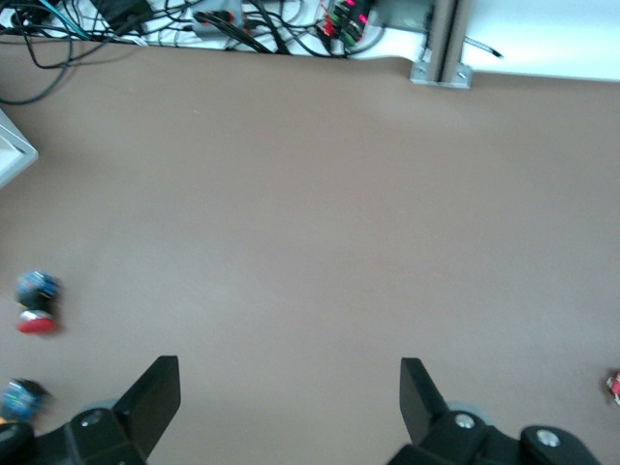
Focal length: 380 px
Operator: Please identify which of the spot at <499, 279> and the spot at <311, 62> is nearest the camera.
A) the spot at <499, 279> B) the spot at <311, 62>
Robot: A
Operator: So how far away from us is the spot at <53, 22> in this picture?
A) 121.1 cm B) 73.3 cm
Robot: B
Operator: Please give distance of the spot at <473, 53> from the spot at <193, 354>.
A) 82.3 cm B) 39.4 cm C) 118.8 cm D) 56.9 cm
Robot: D
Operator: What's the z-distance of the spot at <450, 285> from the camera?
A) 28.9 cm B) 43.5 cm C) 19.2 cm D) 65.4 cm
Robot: B
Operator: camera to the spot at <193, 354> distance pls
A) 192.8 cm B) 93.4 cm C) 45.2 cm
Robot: C
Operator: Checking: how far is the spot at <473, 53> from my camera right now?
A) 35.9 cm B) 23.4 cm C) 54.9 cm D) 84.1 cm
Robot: C
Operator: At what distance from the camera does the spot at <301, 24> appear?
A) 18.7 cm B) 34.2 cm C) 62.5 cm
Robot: C
